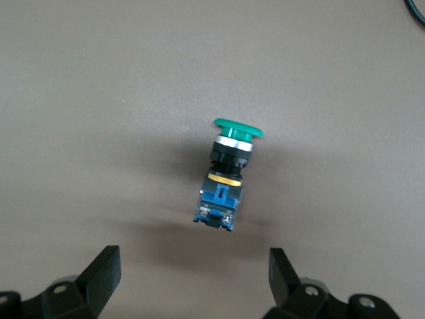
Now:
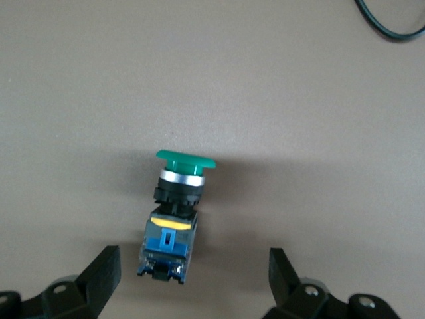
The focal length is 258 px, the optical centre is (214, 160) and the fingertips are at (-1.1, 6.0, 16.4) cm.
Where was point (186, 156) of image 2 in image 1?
[240, 124]
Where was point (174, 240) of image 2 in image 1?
[226, 195]
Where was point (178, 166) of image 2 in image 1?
[234, 132]
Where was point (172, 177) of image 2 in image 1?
[227, 142]
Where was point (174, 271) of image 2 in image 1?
[223, 221]
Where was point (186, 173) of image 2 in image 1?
[239, 139]
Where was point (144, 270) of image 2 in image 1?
[198, 218]
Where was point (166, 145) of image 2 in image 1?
[217, 116]
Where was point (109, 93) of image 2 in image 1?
[170, 65]
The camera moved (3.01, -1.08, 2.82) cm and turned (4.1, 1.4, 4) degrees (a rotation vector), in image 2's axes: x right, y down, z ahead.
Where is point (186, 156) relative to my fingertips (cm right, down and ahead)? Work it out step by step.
Match in image 1: (240, 124)
Lens distortion: small
Without the rotation = (240, 124) rotated by (-4.1, -1.4, -4) degrees = (232, 141)
Disparity in x = 232 − 186 = 46 px
Pixels from centre = 232 − 214 = 18 px
Depth = (focal length × move right − pixels from centre × move ahead) ÷ disparity = (258 × 3.01 − 18 × 2.82) ÷ 46 = (776.58 − 50.76) ÷ 46 = 725.82 ÷ 46 = 15.8 cm
Right of the camera = (x − centre x) × depth ÷ focal length = (186 − 214) × 15.8 ÷ 258 = -1.7 cm
Down from the camera = (y − centre y) × depth ÷ focal length = (156 − 160) × 15.8 ÷ 258 = -0.2 cm
Offset = (right, down, depth) − fingertips = (-1.7, -0.2, 15.8) − (-1.1, 6.0, 16.4) = (-0.6, -6.2, -0.6) cm
Is that point where the fingertips would close? no
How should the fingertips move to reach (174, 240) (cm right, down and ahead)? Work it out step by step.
Match in image 1: (226, 195)
Lens distortion: small
Without the rotation = (226, 195) rotated by (-4.1, -1.4, -4) degrees = (223, 213)
Disparity in x = 223 − 174 = 49 px
Pixels from centre = 223 − 214 = 9 px
Depth = (focal length × move right − pixels from centre × move ahead) ÷ disparity = (258 × 3.01 − 9 × 2.82) ÷ 49 = (776.58 − 25.38) ÷ 49 = 751.2 ÷ 49 = 15.3 cm
Right of the camera = (x − centre x) × depth ÷ focal length = (174 − 214) × 15.3 ÷ 258 = -2.4 cm
Down from the camera = (y − centre y) × depth ÷ focal length = (240 − 160) × 15.3 ÷ 258 = 4.7 cm
Offset = (right, down, depth) − fingertips = (-2.4, 4.7, 15.3) − (-1.1, 6.0, 16.4) = (-1.3, -1.3, -1.1) cm
Is that point where the fingertips would close? maybe
